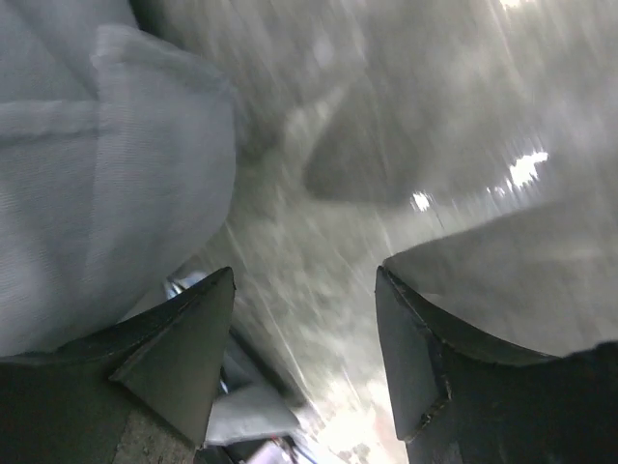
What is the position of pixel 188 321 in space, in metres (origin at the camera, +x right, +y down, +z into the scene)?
(-0.033, 0.023, 0.096)

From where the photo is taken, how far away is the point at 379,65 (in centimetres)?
10.0

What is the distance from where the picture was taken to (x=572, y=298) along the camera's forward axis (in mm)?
95

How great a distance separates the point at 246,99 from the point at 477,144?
0.320 feet

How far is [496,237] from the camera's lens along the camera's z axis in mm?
102

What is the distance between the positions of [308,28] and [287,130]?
41 millimetres

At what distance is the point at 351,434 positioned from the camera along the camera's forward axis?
308 millimetres

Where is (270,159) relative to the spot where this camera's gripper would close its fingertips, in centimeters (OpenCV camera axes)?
(-1.5, -4.9, 1.6)

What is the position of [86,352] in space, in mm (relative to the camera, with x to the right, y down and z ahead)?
(-42, 22, 68)

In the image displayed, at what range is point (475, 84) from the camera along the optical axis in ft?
0.276

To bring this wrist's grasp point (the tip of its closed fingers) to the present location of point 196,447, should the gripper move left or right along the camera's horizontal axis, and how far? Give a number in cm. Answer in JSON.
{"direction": "left", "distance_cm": 2.7}

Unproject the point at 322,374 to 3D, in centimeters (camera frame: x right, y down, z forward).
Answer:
(0.4, 10.6, 27.9)

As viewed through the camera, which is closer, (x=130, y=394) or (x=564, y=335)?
(x=130, y=394)

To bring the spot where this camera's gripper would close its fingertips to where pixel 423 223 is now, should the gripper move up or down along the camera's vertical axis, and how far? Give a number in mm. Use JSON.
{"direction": "up", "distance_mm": 20}

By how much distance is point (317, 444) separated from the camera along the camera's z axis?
43.6 centimetres

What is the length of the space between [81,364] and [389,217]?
98 mm

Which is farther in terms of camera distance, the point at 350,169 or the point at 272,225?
the point at 272,225

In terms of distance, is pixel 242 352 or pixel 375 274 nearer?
pixel 375 274

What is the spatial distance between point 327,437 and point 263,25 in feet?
1.230

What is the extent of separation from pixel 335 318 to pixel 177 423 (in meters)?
0.126

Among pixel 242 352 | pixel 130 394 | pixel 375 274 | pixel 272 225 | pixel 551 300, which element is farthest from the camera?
pixel 242 352

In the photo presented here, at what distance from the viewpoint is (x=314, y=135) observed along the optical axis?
0.135 metres

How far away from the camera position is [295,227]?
0.183 metres

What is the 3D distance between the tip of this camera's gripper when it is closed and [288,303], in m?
0.105

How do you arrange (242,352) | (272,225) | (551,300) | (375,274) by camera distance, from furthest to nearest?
(242,352) → (272,225) → (375,274) → (551,300)

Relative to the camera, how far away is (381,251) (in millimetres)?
143

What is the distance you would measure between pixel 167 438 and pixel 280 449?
0.607m
